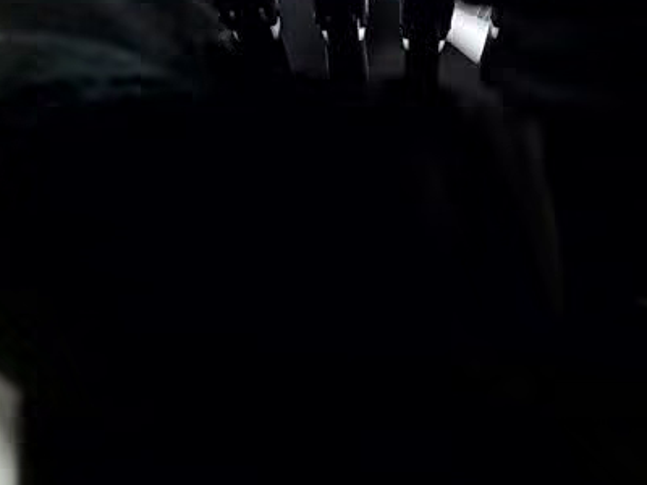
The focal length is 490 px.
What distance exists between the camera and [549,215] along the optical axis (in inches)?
2.85

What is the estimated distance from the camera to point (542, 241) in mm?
84

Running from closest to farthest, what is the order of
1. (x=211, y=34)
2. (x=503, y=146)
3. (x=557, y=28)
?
1. (x=557, y=28)
2. (x=503, y=146)
3. (x=211, y=34)

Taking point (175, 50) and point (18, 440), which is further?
point (175, 50)

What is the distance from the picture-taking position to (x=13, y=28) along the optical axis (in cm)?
14.3

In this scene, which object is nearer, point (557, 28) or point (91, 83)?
point (557, 28)

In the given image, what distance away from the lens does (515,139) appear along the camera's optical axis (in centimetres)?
7.8

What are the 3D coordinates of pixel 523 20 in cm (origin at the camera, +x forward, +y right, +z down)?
(6.3, 2.7, -3.0)

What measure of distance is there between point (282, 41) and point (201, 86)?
2.1 centimetres

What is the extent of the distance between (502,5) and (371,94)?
39 millimetres

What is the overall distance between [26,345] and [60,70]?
5.4cm

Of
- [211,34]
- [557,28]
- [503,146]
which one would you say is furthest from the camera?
[211,34]

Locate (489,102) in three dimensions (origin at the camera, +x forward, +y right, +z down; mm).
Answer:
(103, 37, -31)

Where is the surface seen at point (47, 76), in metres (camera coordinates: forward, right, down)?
(0.095, -0.052, -0.032)

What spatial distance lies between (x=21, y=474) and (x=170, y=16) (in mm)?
112

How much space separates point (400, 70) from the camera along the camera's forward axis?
0.10 m

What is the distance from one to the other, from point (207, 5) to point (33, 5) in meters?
0.05

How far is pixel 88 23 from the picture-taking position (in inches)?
5.50

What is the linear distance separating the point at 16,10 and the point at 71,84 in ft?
0.24

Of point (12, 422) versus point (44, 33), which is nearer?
point (12, 422)

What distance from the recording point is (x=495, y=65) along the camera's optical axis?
7.0 centimetres

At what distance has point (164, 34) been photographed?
0.13 metres

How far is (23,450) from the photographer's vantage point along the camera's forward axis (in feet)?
0.24
